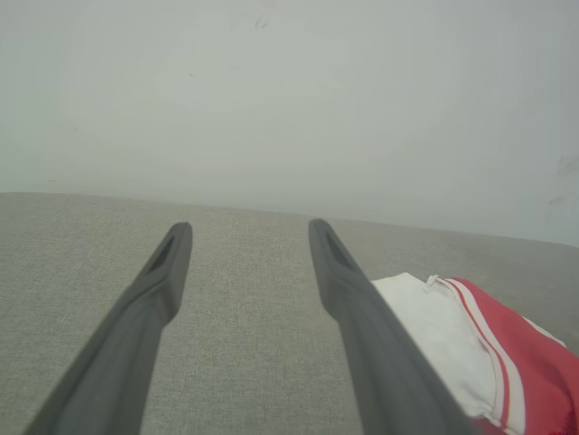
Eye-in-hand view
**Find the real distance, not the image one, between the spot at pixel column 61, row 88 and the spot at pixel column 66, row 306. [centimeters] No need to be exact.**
approximately 43 centimetres

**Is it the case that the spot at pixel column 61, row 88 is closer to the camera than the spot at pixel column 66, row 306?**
nope

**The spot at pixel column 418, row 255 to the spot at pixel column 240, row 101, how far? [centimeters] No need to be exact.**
approximately 38 centimetres

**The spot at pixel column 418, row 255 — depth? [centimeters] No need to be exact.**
approximately 40 centimetres

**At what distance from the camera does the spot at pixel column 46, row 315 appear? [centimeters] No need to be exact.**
approximately 22 centimetres

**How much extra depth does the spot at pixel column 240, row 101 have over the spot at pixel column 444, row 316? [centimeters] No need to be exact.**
approximately 25 centimetres

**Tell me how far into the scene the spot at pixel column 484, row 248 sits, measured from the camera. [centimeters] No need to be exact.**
approximately 47 centimetres

